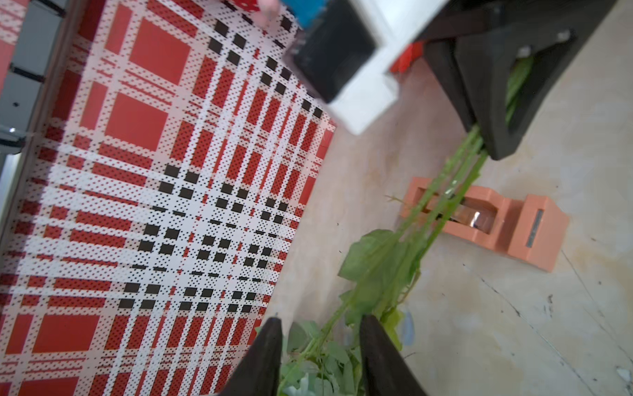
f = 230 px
In this picture, how far from the camera is pixel <47, 138>?
(A) 9 cm (B) 35 cm (C) 18 cm (D) 67 cm

B

In this picture, how far from the camera is pixel <522, 373>?
(A) 18 cm (B) 40 cm

A

In this picture, how far from the camera is pixel <337, 262>?
(A) 25 cm (B) 65 cm (C) 40 cm (D) 16 cm

C

In this picture, how far from the camera is pixel <216, 276>?
(A) 53 cm (B) 394 cm (C) 202 cm (D) 103 cm

A

In this picture, how far from the camera is pixel <92, 22>?
(A) 34 cm (B) 72 cm

A

